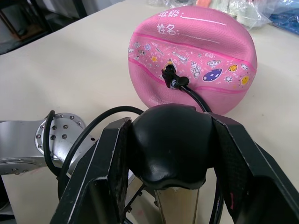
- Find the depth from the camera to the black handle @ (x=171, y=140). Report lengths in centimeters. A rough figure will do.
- Roughly 8 cm
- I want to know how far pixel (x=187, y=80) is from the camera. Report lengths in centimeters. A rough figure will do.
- Roughly 23 cm
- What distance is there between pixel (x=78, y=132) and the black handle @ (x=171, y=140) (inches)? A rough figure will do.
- Roughly 7 in
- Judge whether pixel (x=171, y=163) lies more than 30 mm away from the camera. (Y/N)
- Y
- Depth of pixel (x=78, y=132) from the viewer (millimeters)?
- Roughly 225 mm
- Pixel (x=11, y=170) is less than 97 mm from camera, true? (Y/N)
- N
